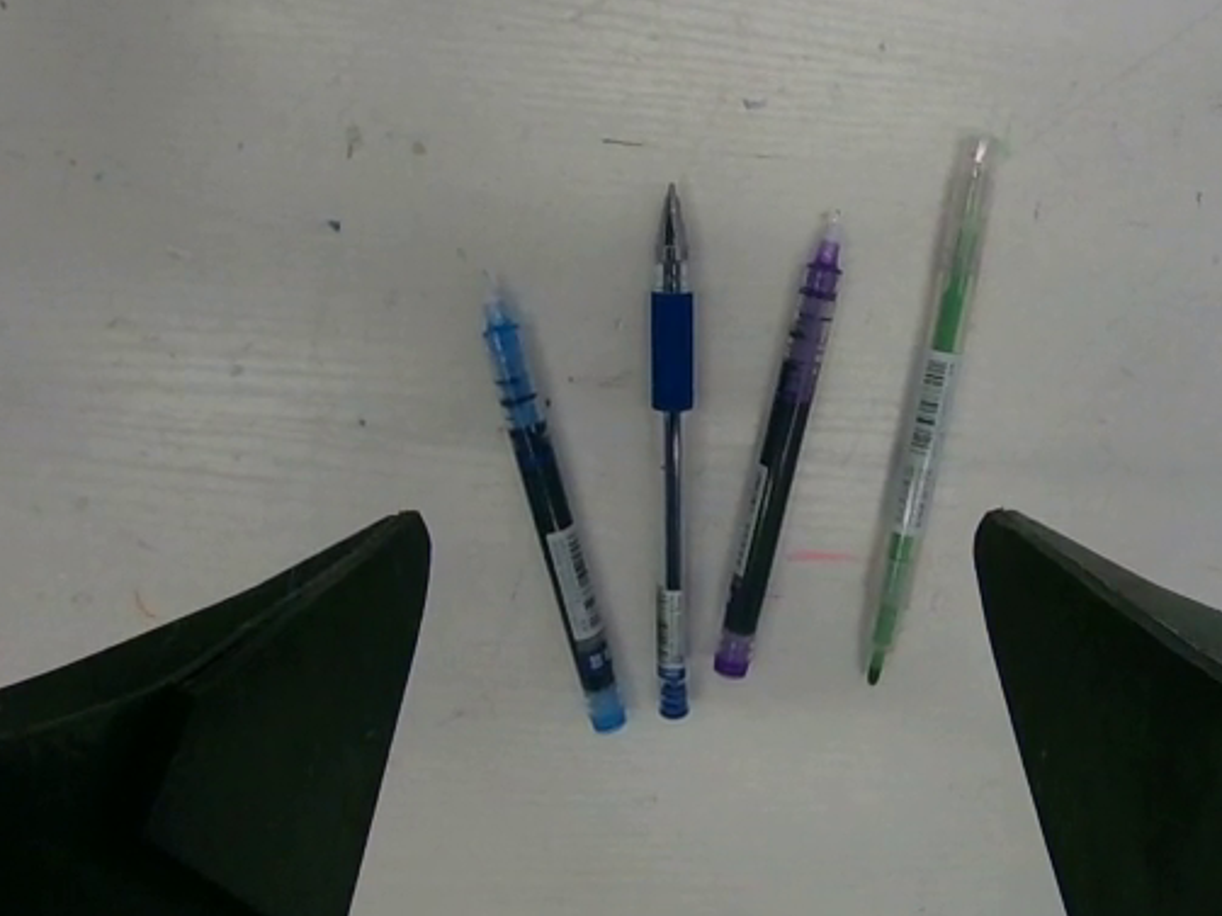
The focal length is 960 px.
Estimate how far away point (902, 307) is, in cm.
24.2
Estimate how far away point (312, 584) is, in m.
0.109
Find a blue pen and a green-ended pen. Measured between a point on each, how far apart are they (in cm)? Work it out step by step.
Blue pen: pixel (504, 338), depth ≈ 23.0 cm
Green-ended pen: pixel (919, 448), depth ≈ 24.2 cm
Difference across the image ≈ 10.6 cm
Depth difference = 24.2 − 23.0 = 1.2 cm
Distance = √(difference across the image² + depth difference²) = √(10.6² + 1.2²) = 10.7 cm
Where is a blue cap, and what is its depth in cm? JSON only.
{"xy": [606, 710], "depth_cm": 25.0}
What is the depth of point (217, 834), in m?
0.086
